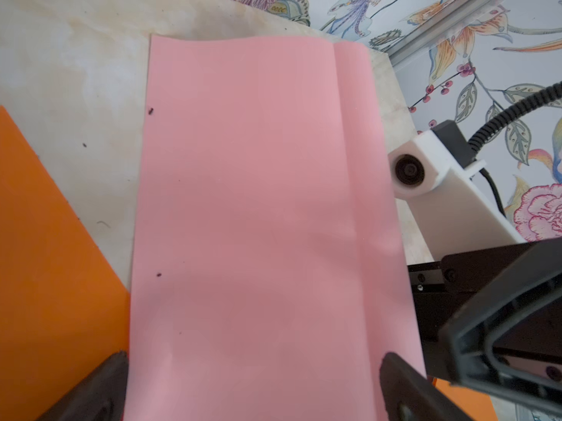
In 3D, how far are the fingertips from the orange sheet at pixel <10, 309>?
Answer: 0.083 metres
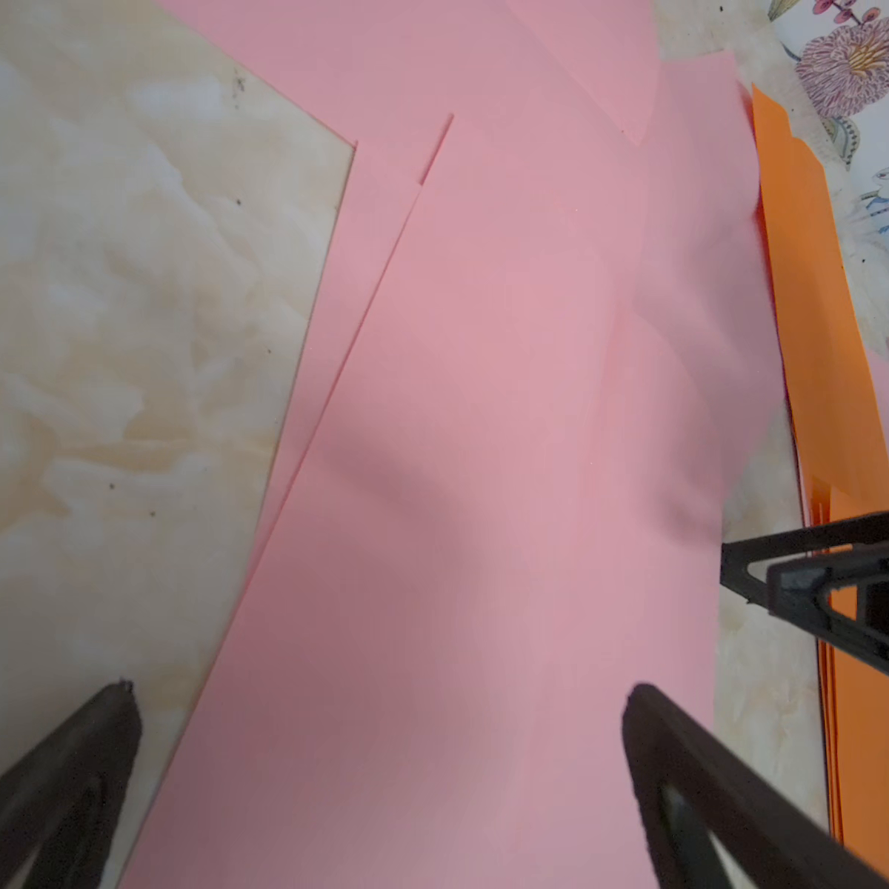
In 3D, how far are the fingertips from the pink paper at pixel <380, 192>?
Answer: 0.131 metres
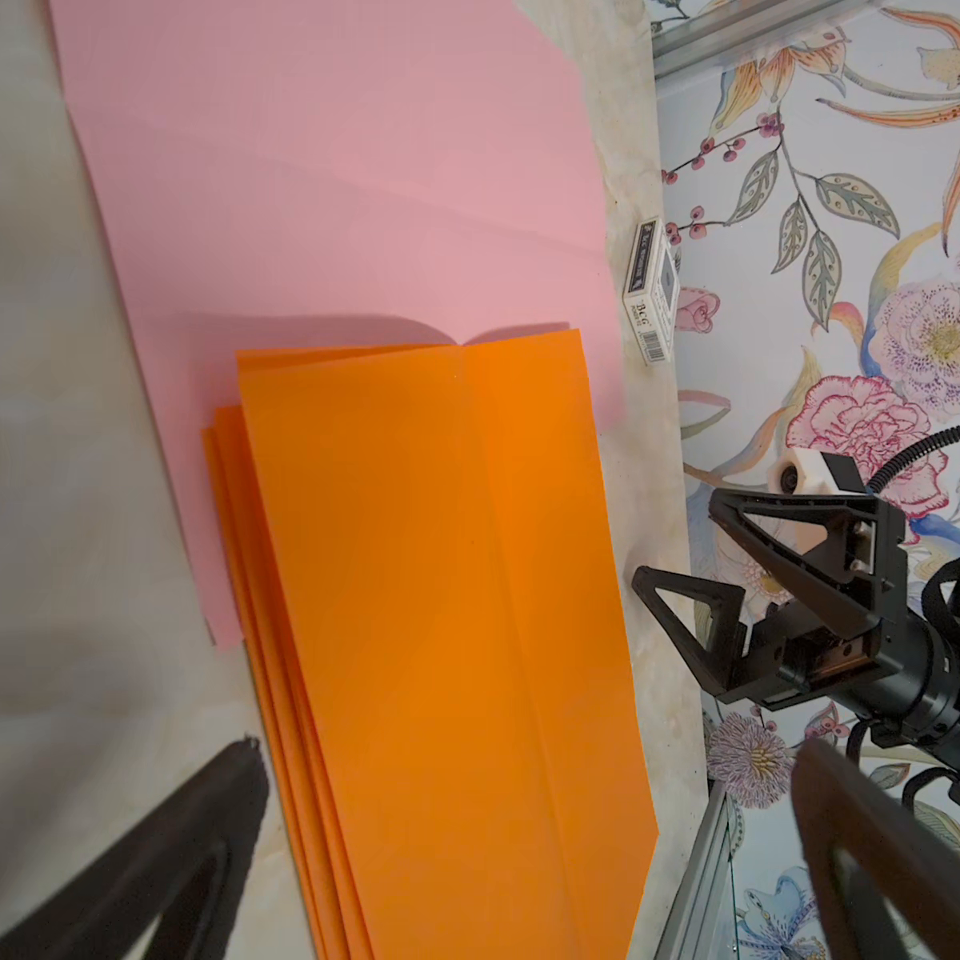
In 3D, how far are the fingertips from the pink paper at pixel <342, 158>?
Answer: 0.154 metres
